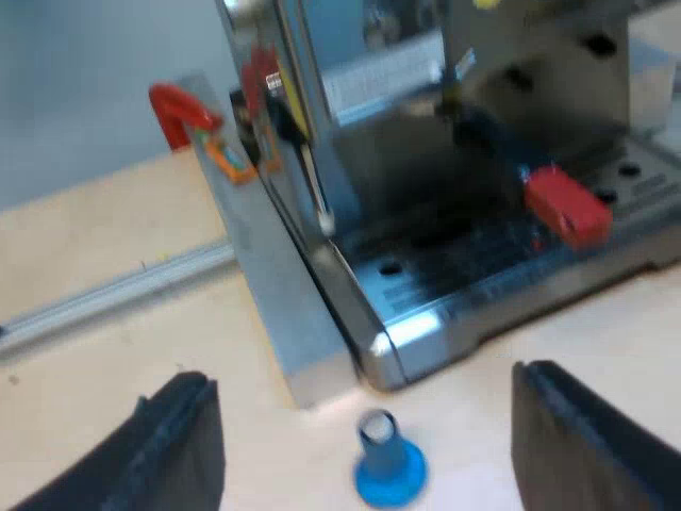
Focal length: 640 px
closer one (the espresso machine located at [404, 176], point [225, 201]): espresso machine located at [404, 176]
